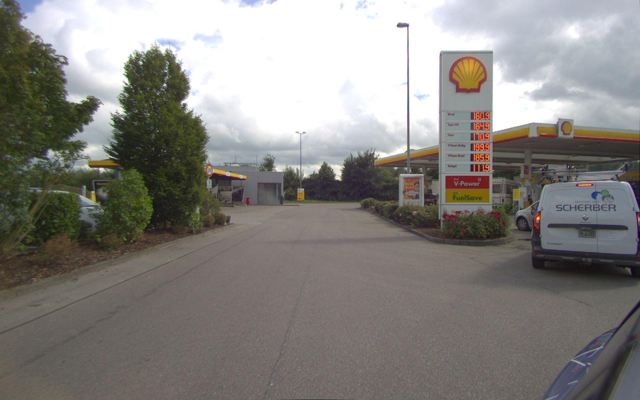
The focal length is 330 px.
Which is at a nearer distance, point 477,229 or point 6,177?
point 6,177

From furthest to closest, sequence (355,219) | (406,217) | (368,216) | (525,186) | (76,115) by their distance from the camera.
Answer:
(525,186) → (368,216) → (355,219) → (406,217) → (76,115)

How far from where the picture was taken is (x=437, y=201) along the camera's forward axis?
16376 mm

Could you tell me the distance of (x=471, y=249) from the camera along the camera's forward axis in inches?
385

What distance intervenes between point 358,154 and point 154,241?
5807 centimetres

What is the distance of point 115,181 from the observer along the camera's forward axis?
7.86 meters

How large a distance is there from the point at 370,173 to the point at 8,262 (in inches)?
2336

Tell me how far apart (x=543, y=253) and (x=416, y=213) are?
8.56 m

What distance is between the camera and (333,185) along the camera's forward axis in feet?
209

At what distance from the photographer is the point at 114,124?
10.3 meters

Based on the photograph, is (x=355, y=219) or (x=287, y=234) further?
(x=355, y=219)

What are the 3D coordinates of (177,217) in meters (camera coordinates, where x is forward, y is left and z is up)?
(11.25, 4.71, -0.70)

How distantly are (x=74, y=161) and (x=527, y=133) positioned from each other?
23.1 m

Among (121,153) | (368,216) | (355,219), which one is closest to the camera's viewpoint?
(121,153)

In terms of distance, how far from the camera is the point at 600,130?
21578 mm

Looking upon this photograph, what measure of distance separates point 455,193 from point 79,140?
551 inches

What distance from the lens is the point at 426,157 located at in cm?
3440

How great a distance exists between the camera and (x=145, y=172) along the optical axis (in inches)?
389

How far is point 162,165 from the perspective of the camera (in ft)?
34.1

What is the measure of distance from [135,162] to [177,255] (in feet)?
11.9

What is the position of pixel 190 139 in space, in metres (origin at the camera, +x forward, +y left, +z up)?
(10.26, 3.89, 1.68)

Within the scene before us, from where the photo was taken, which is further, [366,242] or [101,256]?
[366,242]

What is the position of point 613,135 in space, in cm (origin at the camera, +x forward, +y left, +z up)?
(2178, -1958, 384)
